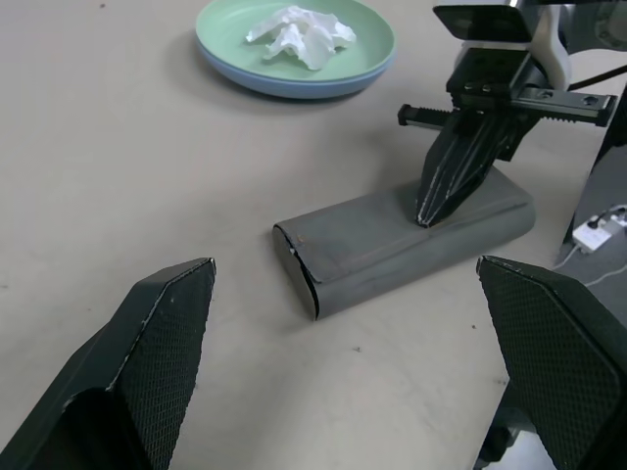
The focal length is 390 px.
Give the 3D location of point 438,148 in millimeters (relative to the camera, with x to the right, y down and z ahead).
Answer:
(71, -51, 220)

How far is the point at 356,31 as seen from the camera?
392 mm

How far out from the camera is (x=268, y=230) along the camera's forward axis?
0.239 meters

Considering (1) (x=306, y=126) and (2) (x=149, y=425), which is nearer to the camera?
(2) (x=149, y=425)

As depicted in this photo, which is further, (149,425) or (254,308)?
(254,308)

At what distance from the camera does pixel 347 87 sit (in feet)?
1.054

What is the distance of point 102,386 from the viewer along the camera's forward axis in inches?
2.20

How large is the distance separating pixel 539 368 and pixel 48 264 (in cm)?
23.5

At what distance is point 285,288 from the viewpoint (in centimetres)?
21.4

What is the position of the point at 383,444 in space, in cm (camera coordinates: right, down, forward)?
(3.1, 9.2, 16.9)

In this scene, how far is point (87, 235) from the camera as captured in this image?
225mm

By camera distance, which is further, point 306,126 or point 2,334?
point 306,126

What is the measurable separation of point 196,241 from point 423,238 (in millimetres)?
133

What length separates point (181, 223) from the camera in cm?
23.7

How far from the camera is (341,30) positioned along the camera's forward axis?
374 mm

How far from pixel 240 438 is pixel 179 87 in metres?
0.282

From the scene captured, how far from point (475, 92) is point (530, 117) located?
0.035 metres

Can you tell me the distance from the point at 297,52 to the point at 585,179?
26.4cm

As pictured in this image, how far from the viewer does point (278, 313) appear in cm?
20.5

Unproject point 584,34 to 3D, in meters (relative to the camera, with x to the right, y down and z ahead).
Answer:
(0.168, -0.126, 0.235)

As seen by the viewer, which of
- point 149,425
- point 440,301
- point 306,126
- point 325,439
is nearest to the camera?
point 149,425

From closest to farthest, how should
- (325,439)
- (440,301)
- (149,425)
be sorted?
(149,425), (325,439), (440,301)

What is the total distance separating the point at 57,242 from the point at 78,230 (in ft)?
0.042
